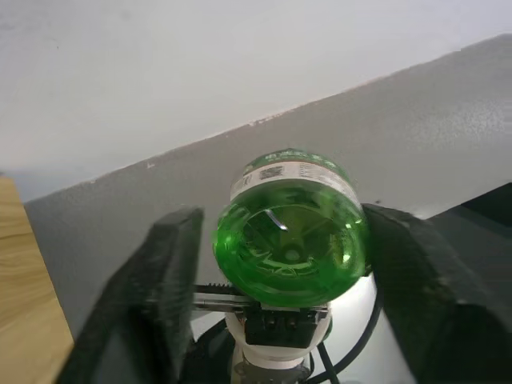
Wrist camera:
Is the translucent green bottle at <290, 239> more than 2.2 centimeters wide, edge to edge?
Yep.
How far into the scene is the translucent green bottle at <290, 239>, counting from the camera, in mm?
The camera is 92 millimeters from the translucent green bottle at <290, 239>.
